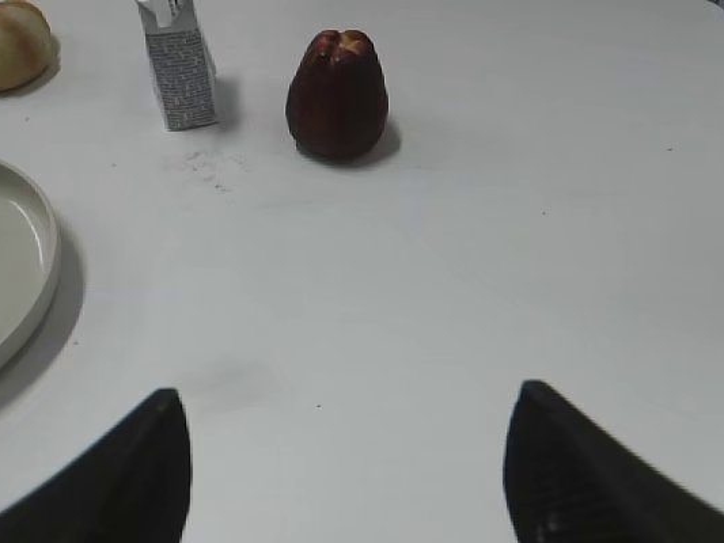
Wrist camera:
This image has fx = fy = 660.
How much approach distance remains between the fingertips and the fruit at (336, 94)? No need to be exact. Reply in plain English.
The remaining forward travel before the fingers are even with the fruit at (336, 94) is 39 cm.
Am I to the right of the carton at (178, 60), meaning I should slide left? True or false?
true
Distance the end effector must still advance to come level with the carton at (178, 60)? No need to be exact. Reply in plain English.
Projected onto the approach axis, the distance from the fingertips to the carton at (178, 60) comes to 43 cm.
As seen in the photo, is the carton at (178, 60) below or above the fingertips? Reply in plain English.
In the photo, the carton at (178, 60) is above the fingertips.
